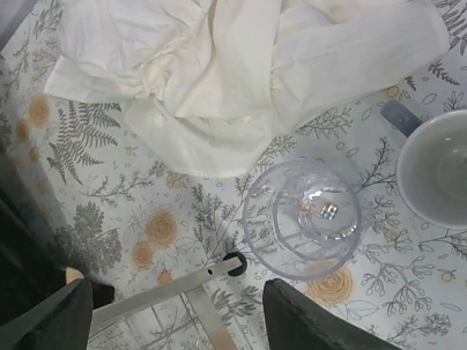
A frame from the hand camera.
**In gripper-forward terms, how far away is the cloth at pixel (223, 44) from the tips?
A. 46 millimeters B. 259 millimeters C. 145 millimeters D. 82 millimeters**
B. 259 millimeters

**Left or right of the claw is the cloth at pixel (223, 44)?
A. right B. left**
A. right

